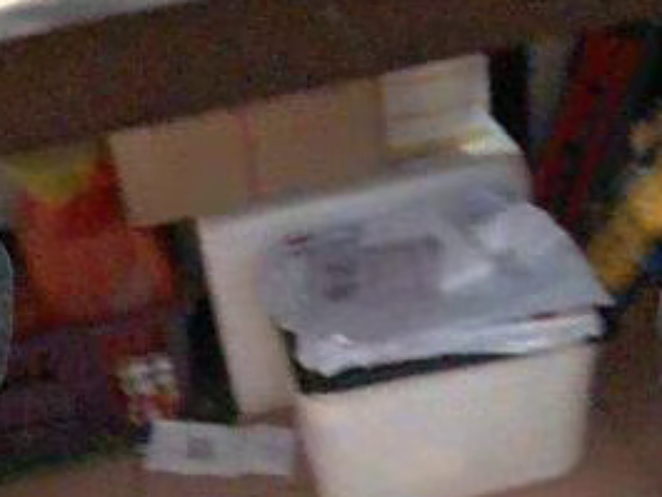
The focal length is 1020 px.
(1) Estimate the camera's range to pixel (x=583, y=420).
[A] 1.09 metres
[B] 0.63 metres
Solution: [A] 1.09 metres
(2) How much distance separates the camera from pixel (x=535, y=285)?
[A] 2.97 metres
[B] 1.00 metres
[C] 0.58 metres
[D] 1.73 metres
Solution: [B] 1.00 metres
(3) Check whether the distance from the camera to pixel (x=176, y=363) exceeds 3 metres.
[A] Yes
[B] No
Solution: [B] No
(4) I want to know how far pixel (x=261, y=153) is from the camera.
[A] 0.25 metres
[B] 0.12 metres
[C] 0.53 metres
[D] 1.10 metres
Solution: [D] 1.10 metres
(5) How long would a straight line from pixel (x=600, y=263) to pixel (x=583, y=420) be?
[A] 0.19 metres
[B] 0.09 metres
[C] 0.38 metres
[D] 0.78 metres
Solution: [A] 0.19 metres
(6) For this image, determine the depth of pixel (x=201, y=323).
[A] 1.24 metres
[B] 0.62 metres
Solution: [A] 1.24 metres
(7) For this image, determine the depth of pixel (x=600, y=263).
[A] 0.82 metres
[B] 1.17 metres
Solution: [B] 1.17 metres
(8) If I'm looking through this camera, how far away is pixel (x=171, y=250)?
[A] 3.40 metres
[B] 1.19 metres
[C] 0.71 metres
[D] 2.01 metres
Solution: [B] 1.19 metres
